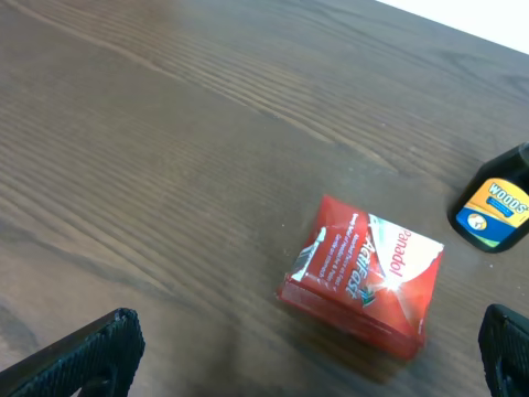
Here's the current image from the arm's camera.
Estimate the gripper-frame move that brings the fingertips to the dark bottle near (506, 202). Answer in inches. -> 5.3 inches right, 1.3 inches down, 5.5 inches forward.
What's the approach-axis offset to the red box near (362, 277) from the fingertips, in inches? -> 3.7 inches.
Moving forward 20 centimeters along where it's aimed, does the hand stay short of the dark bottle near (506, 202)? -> No.
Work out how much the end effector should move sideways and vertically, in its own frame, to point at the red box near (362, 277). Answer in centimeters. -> 3.5 centimeters right, 5.8 centimeters down.
